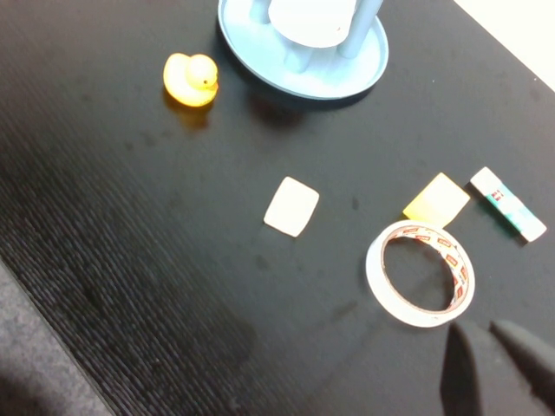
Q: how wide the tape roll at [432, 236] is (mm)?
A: Somewhere near 96 mm.
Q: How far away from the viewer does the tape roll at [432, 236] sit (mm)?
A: Around 498 mm.
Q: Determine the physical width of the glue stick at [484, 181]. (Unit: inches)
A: Just about 0.9 in.
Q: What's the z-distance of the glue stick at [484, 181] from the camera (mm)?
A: 552 mm.
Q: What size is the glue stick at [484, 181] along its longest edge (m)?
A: Looks like 0.088 m.
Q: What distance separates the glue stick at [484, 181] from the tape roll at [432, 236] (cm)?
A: I'd say 10.4 cm.
